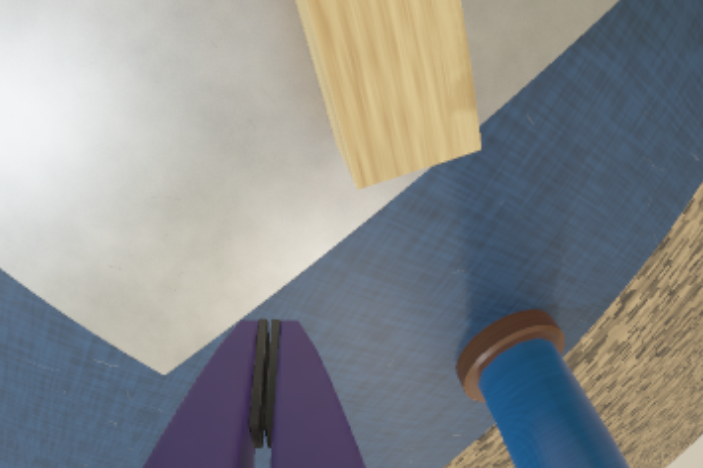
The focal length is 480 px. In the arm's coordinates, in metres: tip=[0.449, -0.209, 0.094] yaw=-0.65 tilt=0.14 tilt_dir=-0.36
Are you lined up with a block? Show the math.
Block: at (387, 44)
Spot straight below the gripper: (251, 133)
Gap right in the image ≈ 0.051 m
Gap up in the image ≈ 0.052 m
Image right, in the arm's axes = (cos(yaw), sin(yaw)) = (cos(-0.65), sin(-0.65)) = (0.796, -0.605)
Image up, in the arm's axes = (-sin(yaw), cos(yaw)) = (0.605, 0.796)
Move = gap right × image right + gap up × image up = 0.051 × (0.796, -0.605) + 0.052 × (0.605, 0.796) = (0.072, 0.011) m
New position = tip + move = (0.449, -0.209) + (0.072, 0.011) = (0.521, -0.198) m
Length of the move = √(0.072² + 0.011²) = 0.073 m
Lined up (within 0.02 m)? 0.073 ≥ 0.02, so no
